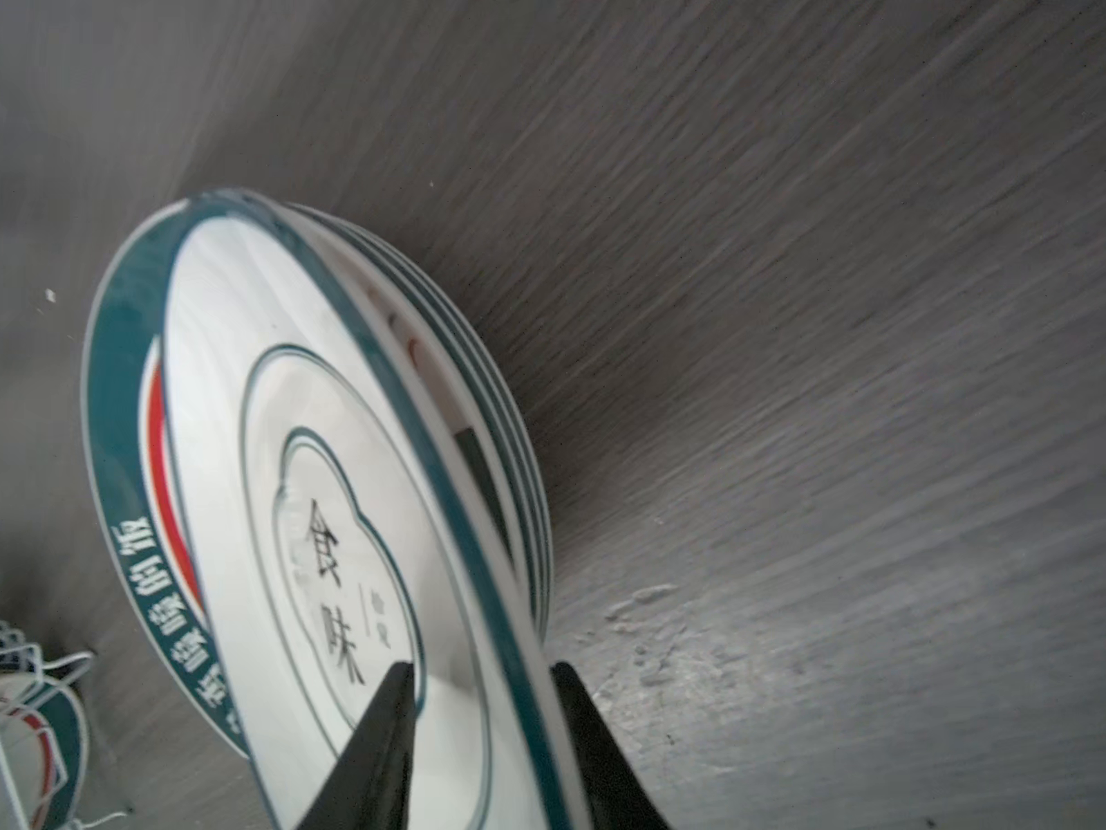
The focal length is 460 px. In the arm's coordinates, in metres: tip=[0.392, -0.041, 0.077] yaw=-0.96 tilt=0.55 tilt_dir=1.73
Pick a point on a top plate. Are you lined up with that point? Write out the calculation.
Top plate: pixel (294, 461)
Going straight down, the gripper lands at: (590, 544)
Error right in the picture ≈ -0.094 m
Error up in the picture ≈ 0.021 m
Picture right, in the arm's axes = (cos(yaw), sin(yaw)) = (cos(-0.96), sin(-0.96)) = (0.574, -0.819)
Picture up, in the arm's axes = (-sin(yaw), cos(yaw)) = (0.819, 0.574)
Move = error right × picture right + error up × picture up = -0.094 × (0.574, -0.819) + 0.021 × (0.819, 0.574) = (-0.037, 0.089) m
Target = tip + move = (0.392, -0.041) + (-0.037, 0.089) = (0.355, 0.048) m
Distance to move = √((-0.037)² + 0.089²) = 0.096 m
Lined up (within 0.02 m)? 0.096 ≥ 0.02, so no
